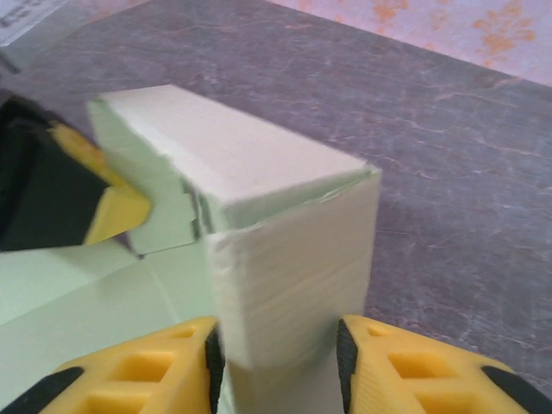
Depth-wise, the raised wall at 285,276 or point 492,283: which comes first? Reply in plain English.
Comparing the raised wall at 285,276 with point 492,283, the nearer to the camera is the raised wall at 285,276.
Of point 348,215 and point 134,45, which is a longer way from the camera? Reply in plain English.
Comparing point 348,215 with point 134,45, the object at greater depth is point 134,45.
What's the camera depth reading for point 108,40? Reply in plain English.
Point 108,40 is at a depth of 19 inches.
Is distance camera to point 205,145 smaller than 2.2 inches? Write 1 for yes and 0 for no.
0
